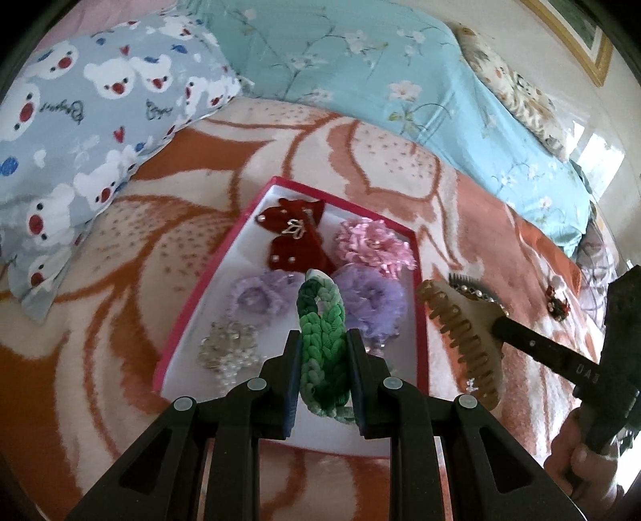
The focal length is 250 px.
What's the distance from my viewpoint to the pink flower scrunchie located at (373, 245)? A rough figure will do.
It's about 11 inches away.
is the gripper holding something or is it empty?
It's holding a braided item between its jaws.
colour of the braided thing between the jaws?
green, light and dark
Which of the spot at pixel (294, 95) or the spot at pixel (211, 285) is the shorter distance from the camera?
The spot at pixel (211, 285) is closer.
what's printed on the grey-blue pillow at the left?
white bear faces with red noses
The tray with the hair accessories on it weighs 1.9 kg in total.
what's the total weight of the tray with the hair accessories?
It weighs 1.9 kg in total.
